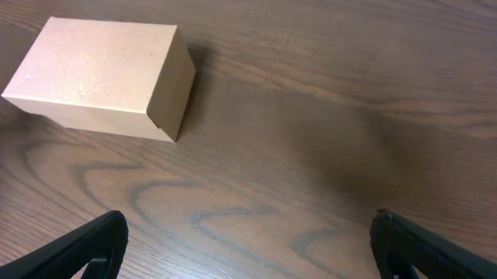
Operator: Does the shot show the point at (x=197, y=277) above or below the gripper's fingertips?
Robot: below
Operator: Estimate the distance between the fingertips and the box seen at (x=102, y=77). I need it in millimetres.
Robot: about 290 mm
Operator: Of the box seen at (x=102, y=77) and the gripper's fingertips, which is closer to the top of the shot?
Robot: the box seen at (x=102, y=77)
